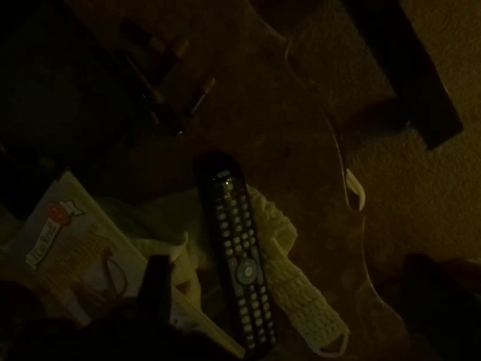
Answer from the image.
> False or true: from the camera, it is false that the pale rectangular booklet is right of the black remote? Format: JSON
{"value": "true"}
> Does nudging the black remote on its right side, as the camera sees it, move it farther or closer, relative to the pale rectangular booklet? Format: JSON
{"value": "closer"}
